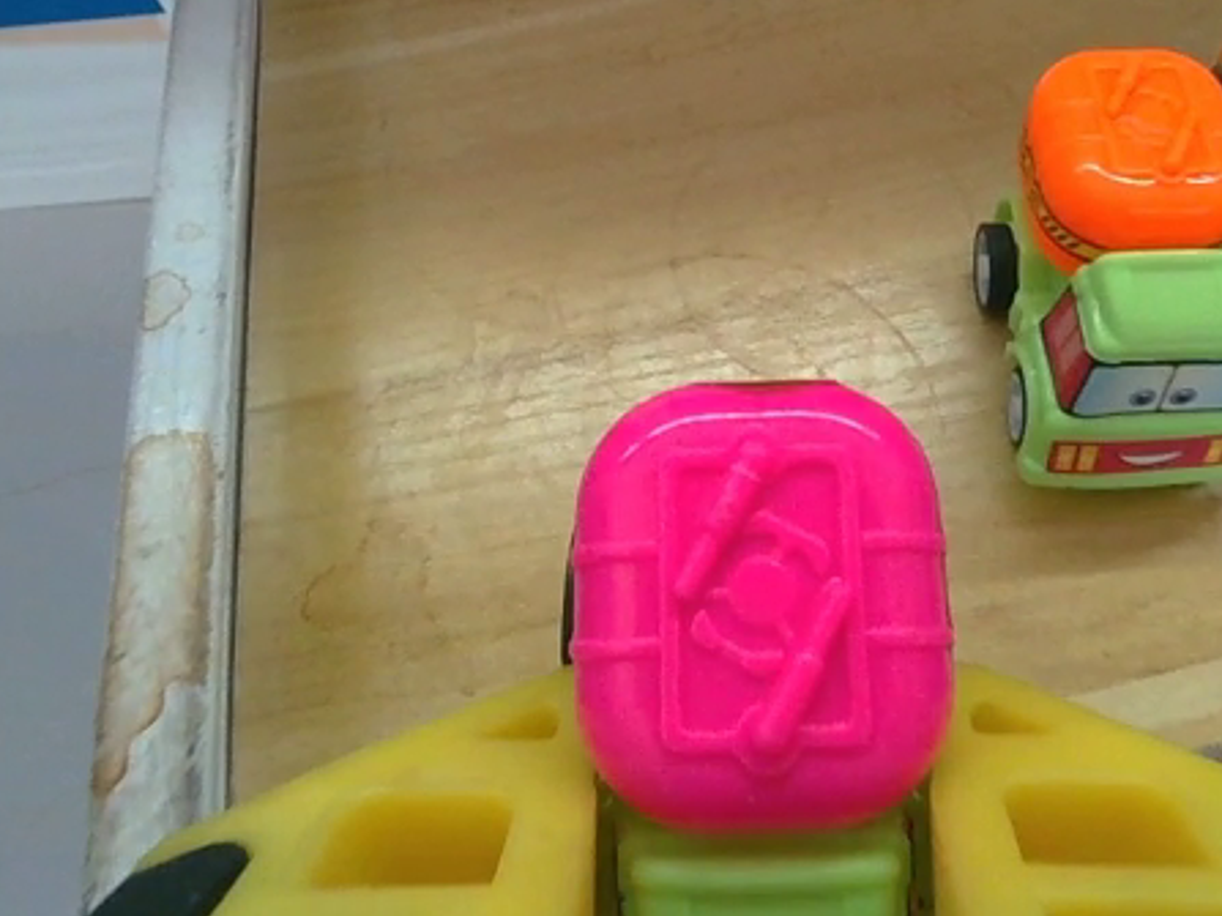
The true width of the pink-topped toy @ column 764, row 638 is 2.4 cm.
Measured from the camera, the pink-topped toy @ column 764, row 638 is 6.8 cm away.
